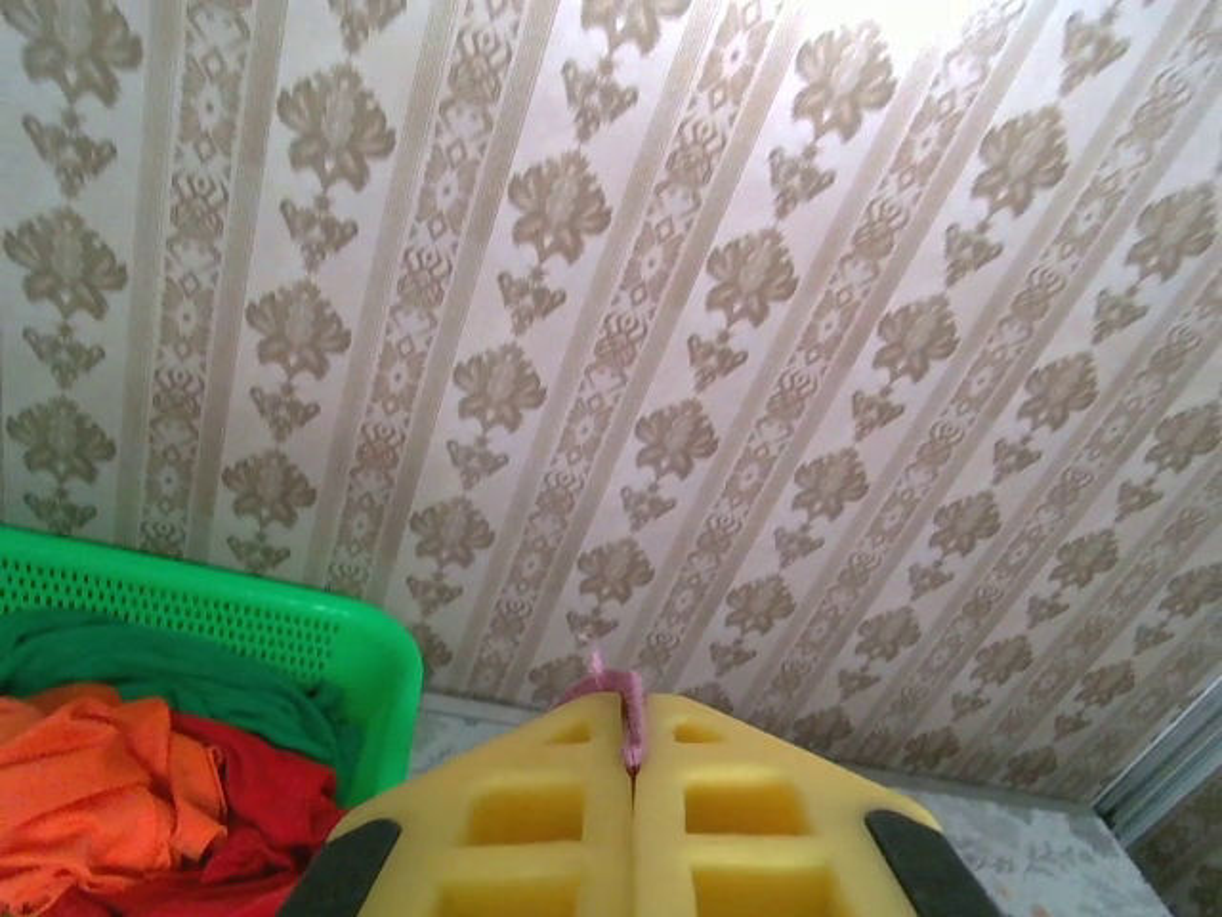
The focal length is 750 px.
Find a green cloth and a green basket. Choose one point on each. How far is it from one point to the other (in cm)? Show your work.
Green cloth: at (48, 648), depth ~ 50.9 cm
Green basket: at (316, 635), depth ~ 57.3 cm
Gap across the image ~ 16.0 cm
Depth gap = 57.3 - 50.9 = 6.4 cm
Straight-line distance = sqrt(gap across the image**2 + depth gap**2) = sqrt(16.0**2 + 6.4**2) = 17.2 cm
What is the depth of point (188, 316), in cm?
49.2
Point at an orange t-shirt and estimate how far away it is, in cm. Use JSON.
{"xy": [111, 797], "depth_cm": 37.6}
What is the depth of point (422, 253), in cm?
48.8
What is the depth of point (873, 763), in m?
0.811
